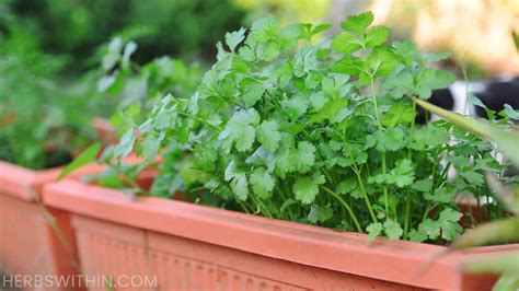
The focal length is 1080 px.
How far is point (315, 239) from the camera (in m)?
1.06
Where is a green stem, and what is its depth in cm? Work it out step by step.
Location: (383, 153)
Edges: (371, 77), (388, 214)
Apparent size = sqrt((388 - 371)**2 + (214 - 77)**2) = 138 px
Physical size ~ 13.8 cm
Distance = focal length * physical size / apparent size = 1080 * 13.8 / 138 = 108.0 cm
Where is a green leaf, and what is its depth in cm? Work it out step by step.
Location: (396, 175)
Edges: (368, 182), (413, 170)
Apparent size = sqrt((413 - 368)**2 + (182 - 170)**2) = 47 px
Physical size ~ 4.4 cm
Distance = focal length * physical size / apparent size = 1080 * 4.4 / 47 = 101.1 cm
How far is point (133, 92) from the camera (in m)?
1.43
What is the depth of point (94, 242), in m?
1.34
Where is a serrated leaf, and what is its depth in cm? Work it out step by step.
Location: (241, 130)
Edges: (228, 150), (254, 109)
Apparent size = sqrt((254 - 228)**2 + (150 - 109)**2) = 49 px
Physical size ~ 4.7 cm
Distance = focal length * physical size / apparent size = 1080 * 4.7 / 49 = 103.6 cm
